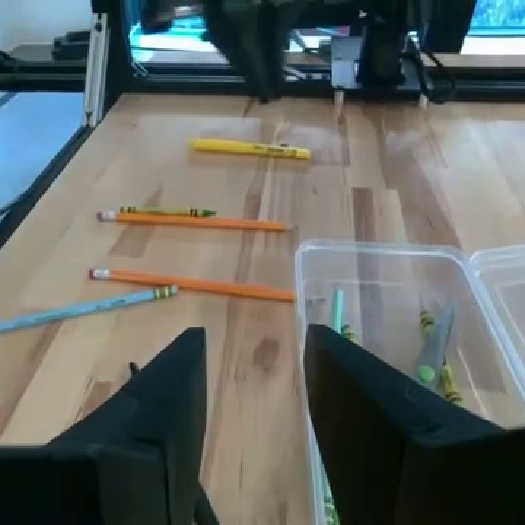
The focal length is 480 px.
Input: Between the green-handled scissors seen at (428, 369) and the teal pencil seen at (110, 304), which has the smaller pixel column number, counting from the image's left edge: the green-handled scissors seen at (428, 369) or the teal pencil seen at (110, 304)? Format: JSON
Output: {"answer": "the teal pencil"}
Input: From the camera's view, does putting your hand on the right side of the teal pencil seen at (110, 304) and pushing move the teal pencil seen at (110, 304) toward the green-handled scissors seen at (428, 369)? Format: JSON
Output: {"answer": "no"}
